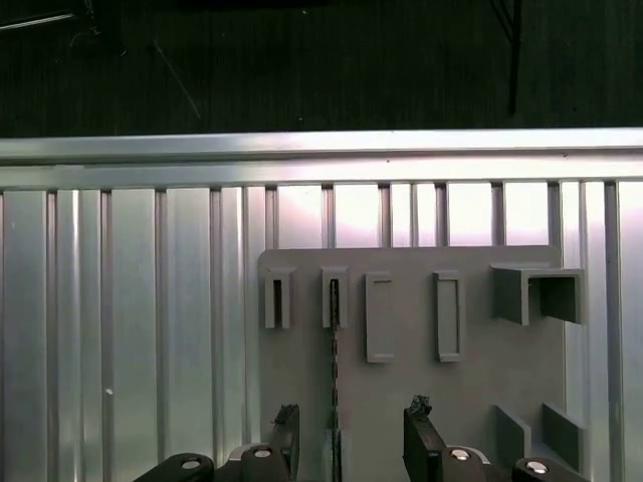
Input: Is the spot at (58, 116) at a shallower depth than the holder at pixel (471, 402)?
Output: no
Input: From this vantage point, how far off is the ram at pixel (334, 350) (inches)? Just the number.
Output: 10.3
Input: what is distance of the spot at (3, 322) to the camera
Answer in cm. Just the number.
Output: 28.2
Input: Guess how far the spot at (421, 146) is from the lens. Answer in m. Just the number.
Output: 0.280
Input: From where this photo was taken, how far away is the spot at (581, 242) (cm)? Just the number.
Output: 27.9
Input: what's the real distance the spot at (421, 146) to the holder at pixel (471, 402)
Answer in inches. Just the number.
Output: 7.1
